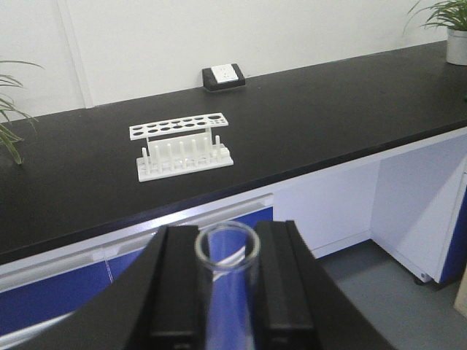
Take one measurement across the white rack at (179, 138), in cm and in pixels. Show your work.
Physical span ≈ 13.5 cm
Edge pixels: (176, 118), (186, 173)
Span in pixels = √((186 - 176)² + (173 - 118)²) = 56 px
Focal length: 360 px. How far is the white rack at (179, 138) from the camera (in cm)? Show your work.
Distance = focal length × physical span / span in pixels = 360 × 13.5 / 56 = 86.8 cm
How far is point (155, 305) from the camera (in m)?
0.08
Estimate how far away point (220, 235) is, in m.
0.10
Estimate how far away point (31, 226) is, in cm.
67.5
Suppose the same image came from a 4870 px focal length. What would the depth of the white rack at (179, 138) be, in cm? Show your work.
Distance = focal length × physical span / span in pixels = 4870 × 13.5 / 56 = 1174.0 cm
